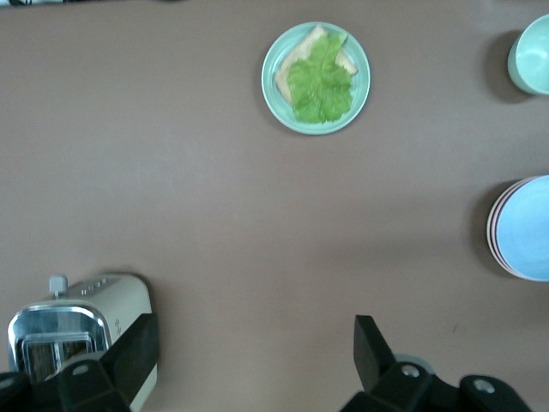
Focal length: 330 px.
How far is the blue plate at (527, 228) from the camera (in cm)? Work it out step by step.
True size ≈ 16.9 cm
Edge pixels: (522, 185), (522, 276)
Apparent size = 276 - 185 = 91 px
Distance from the camera = focal length × true size / apparent size = 330 × 16.9 / 91 = 61.3 cm
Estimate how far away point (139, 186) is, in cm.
64.2
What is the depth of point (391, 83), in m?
0.627
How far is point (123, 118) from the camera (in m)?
0.632
